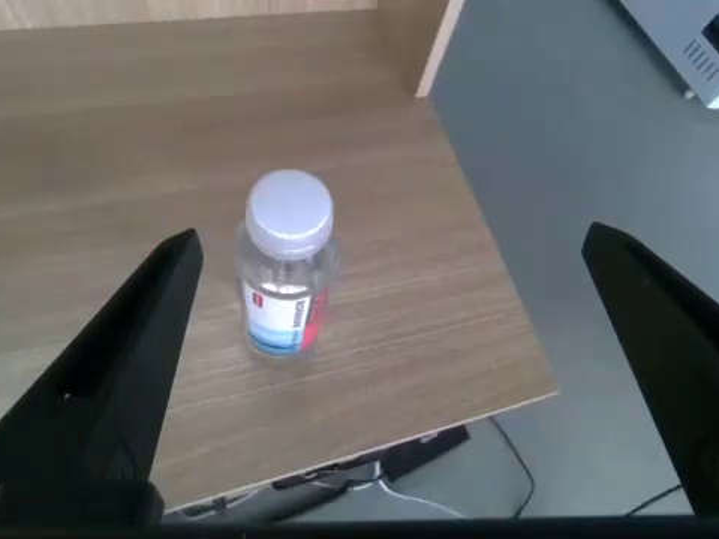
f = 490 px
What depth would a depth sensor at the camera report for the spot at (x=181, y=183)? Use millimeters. ~442 millimeters.
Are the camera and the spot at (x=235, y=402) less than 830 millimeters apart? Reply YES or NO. YES.
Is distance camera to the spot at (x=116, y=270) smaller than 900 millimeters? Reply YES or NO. YES.
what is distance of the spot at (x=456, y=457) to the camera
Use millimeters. ~1169 millimeters.
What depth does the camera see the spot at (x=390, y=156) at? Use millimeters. ~497 millimeters.
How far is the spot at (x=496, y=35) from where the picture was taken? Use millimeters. ~1784 millimeters.
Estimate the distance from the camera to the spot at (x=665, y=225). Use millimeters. ~1549 millimeters.
